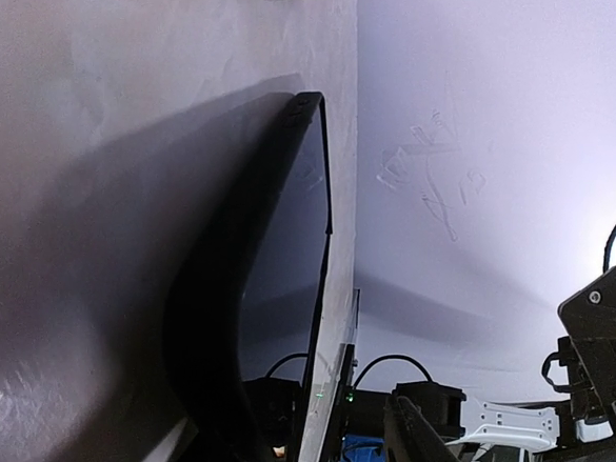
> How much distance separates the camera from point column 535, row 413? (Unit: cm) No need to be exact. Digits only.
41
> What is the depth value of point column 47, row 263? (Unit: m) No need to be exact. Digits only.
0.04
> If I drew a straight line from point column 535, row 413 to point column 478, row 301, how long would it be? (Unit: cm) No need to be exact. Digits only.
21
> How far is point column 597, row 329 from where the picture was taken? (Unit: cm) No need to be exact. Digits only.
15
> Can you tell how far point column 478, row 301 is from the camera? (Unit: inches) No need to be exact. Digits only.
22
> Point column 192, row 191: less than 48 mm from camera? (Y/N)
N
